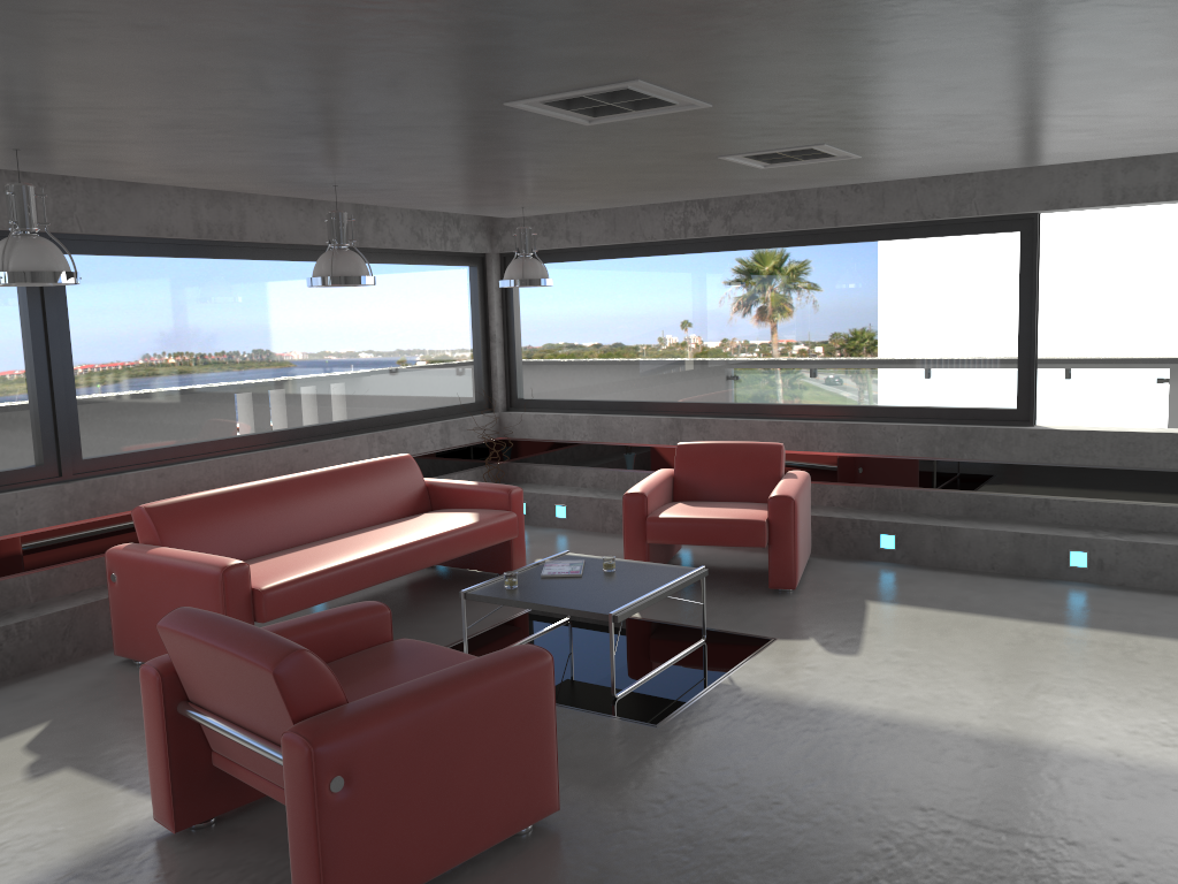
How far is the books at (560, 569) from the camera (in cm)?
585.8
